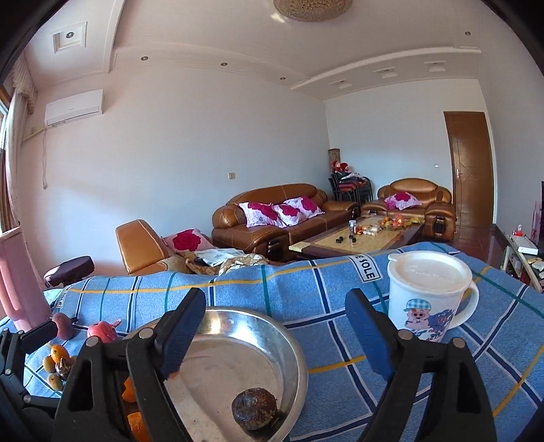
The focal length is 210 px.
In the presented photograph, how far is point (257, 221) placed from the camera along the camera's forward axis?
2.375 meters

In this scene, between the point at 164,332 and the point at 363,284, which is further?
the point at 363,284

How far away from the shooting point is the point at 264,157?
316.4 cm

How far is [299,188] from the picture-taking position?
11.069 ft

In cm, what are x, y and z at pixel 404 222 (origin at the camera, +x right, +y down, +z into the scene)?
(117.1, -10.2, 162.4)

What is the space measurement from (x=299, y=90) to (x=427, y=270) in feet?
14.420

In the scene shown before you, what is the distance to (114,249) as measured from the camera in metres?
1.871

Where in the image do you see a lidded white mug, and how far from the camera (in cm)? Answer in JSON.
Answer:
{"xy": [428, 296], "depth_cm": 13.9}

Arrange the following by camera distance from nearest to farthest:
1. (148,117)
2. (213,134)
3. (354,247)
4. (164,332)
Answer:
(164,332)
(354,247)
(148,117)
(213,134)

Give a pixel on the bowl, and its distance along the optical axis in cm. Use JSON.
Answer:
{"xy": [289, 343], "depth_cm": 18.8}

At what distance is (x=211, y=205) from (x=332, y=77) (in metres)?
3.121

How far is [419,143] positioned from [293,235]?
2998mm

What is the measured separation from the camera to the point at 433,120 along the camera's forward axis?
8.251 ft

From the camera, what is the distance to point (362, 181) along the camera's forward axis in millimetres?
3640

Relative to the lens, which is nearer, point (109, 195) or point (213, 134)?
point (109, 195)

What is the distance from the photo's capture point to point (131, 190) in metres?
1.962

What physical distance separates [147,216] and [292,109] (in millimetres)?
3161

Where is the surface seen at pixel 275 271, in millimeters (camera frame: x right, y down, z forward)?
(2, 56, 310)

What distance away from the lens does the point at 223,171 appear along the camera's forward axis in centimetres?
273.2
